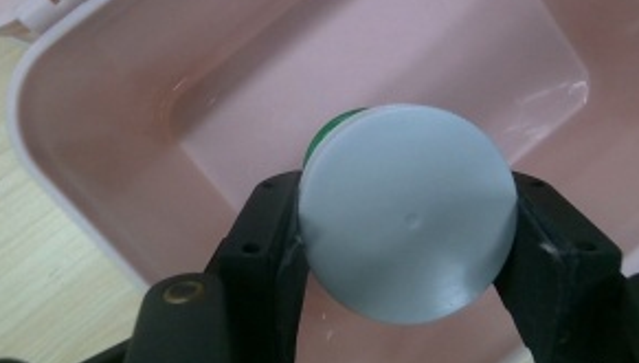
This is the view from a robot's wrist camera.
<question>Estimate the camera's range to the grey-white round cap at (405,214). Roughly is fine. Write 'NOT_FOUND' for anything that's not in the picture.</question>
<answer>About 8 cm</answer>
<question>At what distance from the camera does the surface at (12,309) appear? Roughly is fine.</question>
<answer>About 26 cm</answer>
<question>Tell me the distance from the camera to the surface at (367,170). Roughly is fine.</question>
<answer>About 8 cm</answer>
